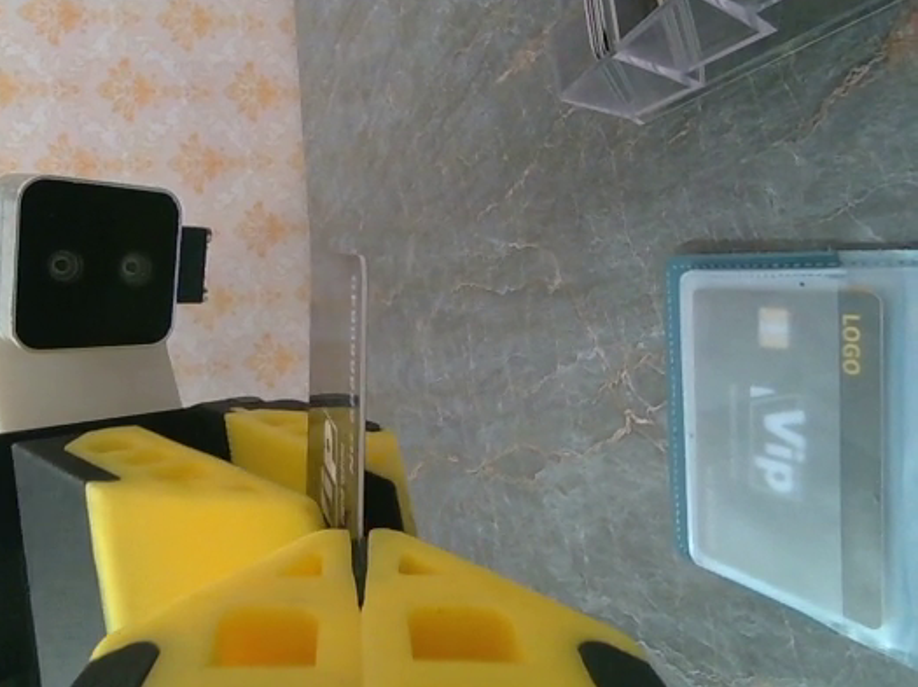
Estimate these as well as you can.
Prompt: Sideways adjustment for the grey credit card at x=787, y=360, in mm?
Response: Probably 114 millimeters right.

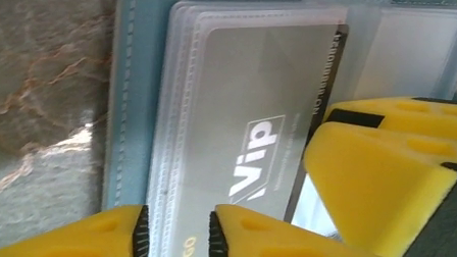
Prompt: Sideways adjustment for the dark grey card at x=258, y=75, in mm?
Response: Probably 22 millimeters right.

